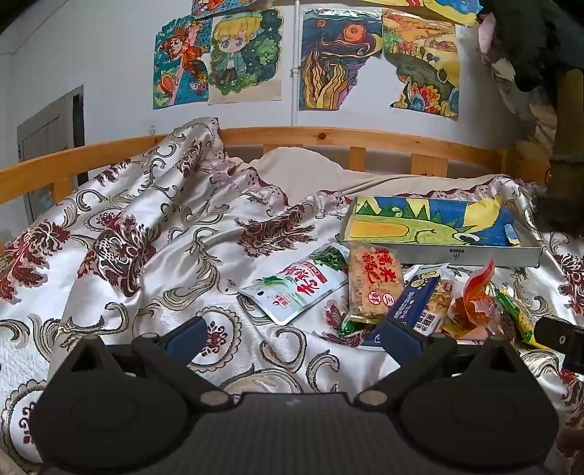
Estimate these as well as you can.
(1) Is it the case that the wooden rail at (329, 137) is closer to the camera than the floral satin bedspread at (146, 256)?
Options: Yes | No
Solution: No
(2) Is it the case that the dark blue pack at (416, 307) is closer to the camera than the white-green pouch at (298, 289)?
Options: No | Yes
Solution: Yes
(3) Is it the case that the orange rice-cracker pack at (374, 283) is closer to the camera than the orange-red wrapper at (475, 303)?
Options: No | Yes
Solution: No
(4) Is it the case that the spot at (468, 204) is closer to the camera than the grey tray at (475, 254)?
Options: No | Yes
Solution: No
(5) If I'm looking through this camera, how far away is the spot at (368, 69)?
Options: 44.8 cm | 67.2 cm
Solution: 67.2 cm
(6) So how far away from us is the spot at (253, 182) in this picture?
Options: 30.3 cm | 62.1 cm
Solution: 62.1 cm
